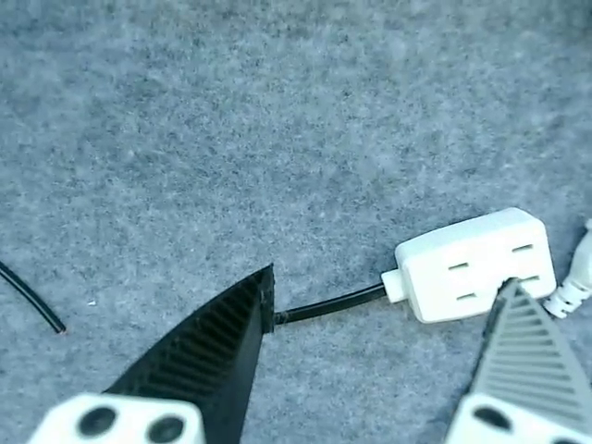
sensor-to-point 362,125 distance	15.4 cm
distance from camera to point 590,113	14.9 cm
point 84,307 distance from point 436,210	15.0 cm
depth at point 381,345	17.5 cm
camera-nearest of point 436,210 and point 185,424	point 185,424
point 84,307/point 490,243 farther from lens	point 84,307
